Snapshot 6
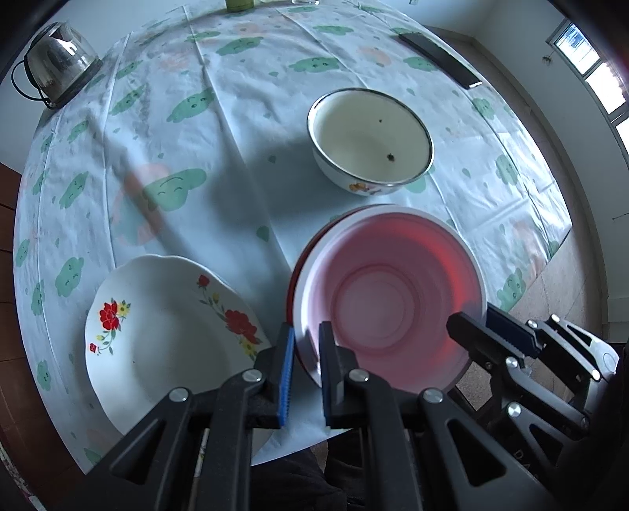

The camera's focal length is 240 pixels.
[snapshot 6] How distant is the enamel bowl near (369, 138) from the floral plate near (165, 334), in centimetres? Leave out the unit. 26.5
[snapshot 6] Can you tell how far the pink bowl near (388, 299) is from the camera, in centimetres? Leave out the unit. 16.6
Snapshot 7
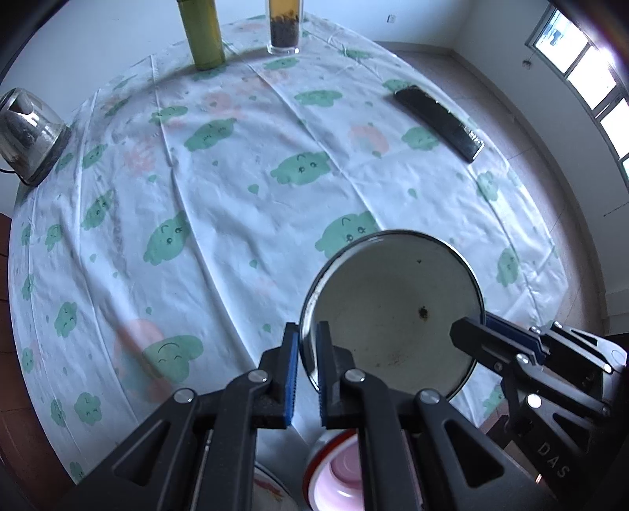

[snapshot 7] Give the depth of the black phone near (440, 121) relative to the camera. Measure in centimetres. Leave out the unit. 27.6
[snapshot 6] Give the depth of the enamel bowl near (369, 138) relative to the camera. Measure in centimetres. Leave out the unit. 21.2
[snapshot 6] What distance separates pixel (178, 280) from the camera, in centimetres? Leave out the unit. 15.3
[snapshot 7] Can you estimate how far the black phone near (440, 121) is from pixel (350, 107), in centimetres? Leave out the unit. 14.4
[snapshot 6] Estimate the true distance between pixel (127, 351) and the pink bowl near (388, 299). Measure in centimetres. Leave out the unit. 22.5
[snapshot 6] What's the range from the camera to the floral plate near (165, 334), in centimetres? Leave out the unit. 17.4
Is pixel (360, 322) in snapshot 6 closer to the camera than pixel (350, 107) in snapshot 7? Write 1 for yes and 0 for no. 1
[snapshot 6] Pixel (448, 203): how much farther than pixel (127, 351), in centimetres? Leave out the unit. 4.9
